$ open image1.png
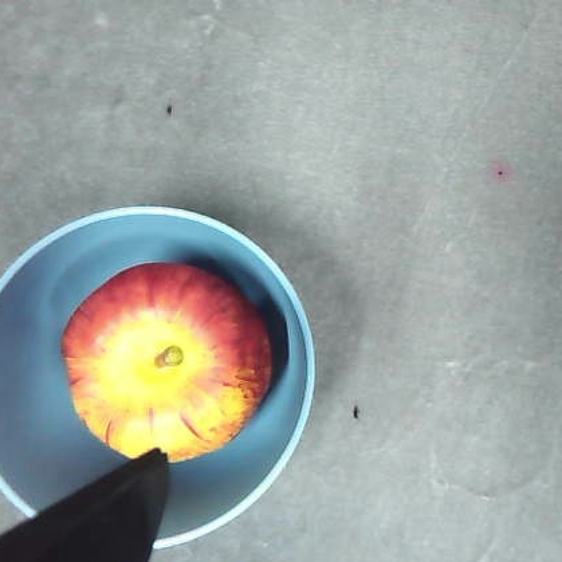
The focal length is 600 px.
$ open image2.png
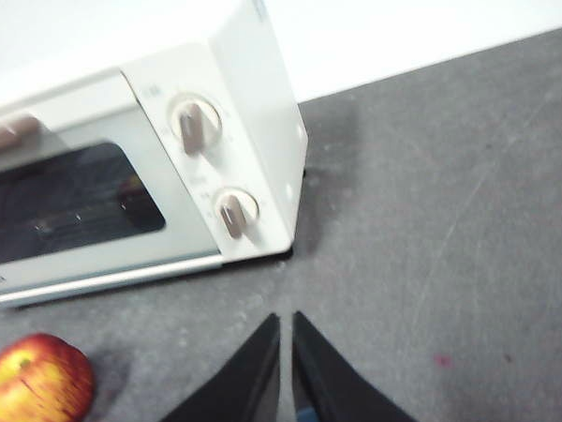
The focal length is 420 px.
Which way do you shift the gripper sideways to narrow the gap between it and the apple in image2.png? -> left
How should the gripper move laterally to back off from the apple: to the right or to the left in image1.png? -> right
